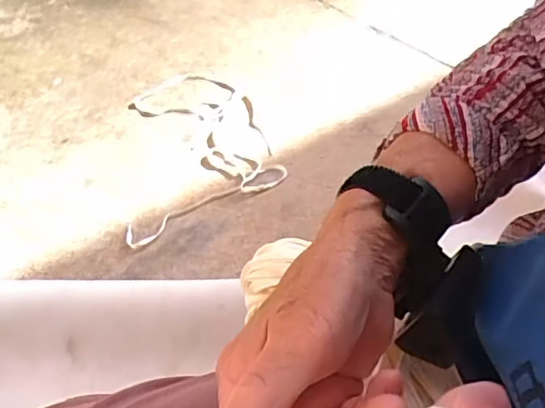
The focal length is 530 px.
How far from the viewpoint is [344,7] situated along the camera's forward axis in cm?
180.5

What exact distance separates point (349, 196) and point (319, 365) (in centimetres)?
9.1

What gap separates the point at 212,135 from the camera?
1207mm

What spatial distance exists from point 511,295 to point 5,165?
3.748ft

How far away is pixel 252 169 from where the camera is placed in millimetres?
1114

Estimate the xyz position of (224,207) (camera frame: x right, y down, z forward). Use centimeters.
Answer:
(-9.4, 0.7, 103.6)

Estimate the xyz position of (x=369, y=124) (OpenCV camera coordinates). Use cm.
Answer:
(22.1, -18.1, 121.4)

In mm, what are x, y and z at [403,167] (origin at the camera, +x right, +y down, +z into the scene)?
(68, -19, 275)

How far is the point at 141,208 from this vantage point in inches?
45.44

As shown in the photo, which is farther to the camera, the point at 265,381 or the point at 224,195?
the point at 224,195

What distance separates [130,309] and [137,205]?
1.329 feet

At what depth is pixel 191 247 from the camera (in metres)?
0.975

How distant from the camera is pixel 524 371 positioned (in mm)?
257

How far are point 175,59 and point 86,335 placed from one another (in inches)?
38.79

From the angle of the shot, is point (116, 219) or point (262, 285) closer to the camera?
point (262, 285)

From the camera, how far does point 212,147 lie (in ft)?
3.875

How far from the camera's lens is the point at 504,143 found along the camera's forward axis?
0.295 meters

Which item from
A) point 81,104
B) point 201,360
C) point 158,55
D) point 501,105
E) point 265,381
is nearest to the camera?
point 265,381

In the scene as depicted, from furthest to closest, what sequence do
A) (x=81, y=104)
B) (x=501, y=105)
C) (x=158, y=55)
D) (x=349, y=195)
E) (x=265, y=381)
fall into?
(x=158, y=55) > (x=81, y=104) > (x=501, y=105) > (x=349, y=195) > (x=265, y=381)

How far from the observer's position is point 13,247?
1032 mm

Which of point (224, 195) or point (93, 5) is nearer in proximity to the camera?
point (224, 195)

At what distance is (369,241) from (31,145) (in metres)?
1.149
